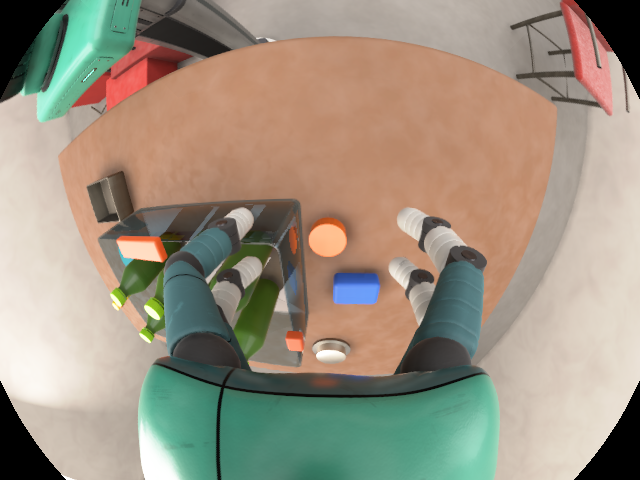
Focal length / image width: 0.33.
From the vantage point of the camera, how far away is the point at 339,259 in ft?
1.171

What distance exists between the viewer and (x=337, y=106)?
0.774 ft

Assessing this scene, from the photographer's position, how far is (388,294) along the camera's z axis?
0.392 meters

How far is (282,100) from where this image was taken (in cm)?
23.5

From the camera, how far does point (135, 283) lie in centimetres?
24.2

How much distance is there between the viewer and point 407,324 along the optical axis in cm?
43.9

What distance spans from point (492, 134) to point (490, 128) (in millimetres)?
10

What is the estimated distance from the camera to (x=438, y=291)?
60 mm

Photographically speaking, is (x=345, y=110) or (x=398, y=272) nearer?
(x=398, y=272)

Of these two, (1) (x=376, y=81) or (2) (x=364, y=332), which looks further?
(2) (x=364, y=332)

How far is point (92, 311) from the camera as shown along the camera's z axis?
1353 mm

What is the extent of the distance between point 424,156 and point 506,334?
312.9cm

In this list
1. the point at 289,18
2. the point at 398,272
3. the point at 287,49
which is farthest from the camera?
the point at 289,18

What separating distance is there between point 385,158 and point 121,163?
51.1cm

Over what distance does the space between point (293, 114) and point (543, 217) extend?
6.887ft

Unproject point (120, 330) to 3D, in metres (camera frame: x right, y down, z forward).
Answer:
(-2.733, 1.240, 1.759)

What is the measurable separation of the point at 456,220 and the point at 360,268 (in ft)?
0.620

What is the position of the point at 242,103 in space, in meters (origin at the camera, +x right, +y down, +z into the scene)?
(-0.108, -0.191, 0.237)

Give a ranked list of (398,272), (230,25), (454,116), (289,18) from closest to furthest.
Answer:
(398,272) < (454,116) < (230,25) < (289,18)

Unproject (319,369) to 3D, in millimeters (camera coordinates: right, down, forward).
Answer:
(-2, 411, 582)

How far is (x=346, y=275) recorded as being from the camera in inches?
14.08

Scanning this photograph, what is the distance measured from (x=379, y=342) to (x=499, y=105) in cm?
56.8
